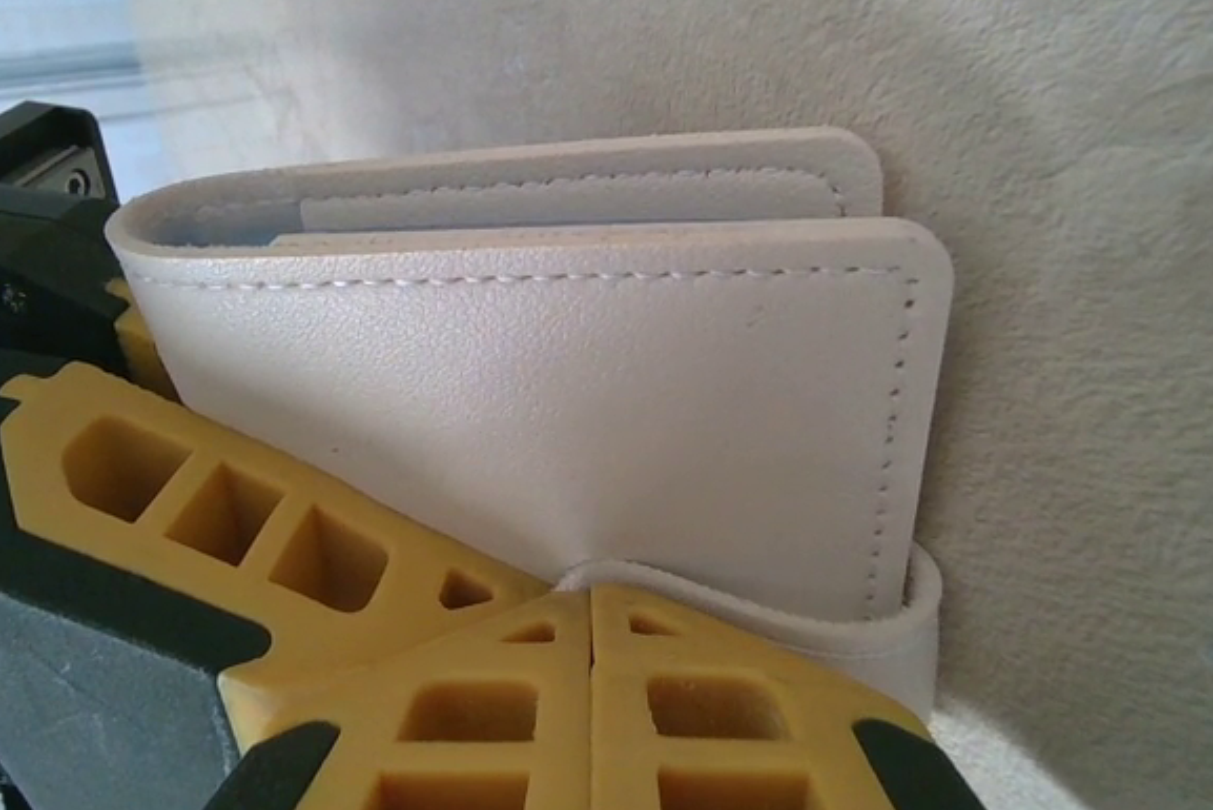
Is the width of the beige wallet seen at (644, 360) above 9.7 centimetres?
no
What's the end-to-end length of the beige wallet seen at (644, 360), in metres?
It's 0.080 metres long.
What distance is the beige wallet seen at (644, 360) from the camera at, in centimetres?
I'd estimate 7.3 centimetres.
